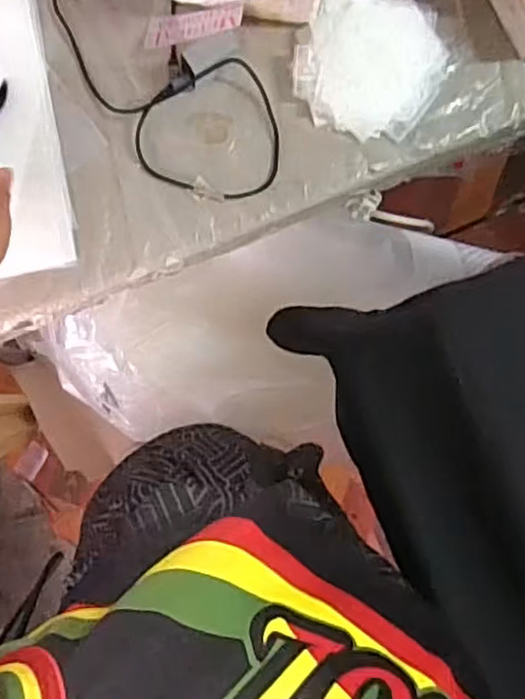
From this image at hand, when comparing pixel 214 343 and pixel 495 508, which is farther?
pixel 214 343

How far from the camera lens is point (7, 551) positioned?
1288mm

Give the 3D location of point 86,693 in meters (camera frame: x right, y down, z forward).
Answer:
(-0.051, 0.098, 0.188)

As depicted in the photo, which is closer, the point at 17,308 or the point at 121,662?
the point at 121,662

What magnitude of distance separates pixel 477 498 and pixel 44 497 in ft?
3.309

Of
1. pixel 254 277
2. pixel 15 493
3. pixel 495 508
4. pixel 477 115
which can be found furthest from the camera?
pixel 15 493

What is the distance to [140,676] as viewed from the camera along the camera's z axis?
0.201 metres

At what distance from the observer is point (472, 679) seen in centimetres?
47.2

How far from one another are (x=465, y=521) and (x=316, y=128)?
361 millimetres

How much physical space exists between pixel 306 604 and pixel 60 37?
1.814ft

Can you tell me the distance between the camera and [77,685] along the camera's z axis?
7.51 inches

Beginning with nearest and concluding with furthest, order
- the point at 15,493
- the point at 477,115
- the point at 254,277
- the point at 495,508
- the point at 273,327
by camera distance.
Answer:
1. the point at 495,508
2. the point at 273,327
3. the point at 477,115
4. the point at 254,277
5. the point at 15,493

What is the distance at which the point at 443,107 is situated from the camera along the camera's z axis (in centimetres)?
63.3

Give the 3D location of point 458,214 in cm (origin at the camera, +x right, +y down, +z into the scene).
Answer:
(38.7, -27.1, 140.5)

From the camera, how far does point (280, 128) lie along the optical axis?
2.035 feet

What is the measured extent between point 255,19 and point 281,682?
569mm

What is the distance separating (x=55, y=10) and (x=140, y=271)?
0.257 metres

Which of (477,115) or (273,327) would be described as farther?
(477,115)

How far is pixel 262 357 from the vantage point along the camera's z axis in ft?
2.681

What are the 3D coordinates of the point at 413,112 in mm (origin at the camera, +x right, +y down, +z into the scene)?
(133, -214, 625)

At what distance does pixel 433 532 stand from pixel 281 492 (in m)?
0.155

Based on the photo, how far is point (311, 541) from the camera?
1.308ft

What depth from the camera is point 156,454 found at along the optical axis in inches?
22.11
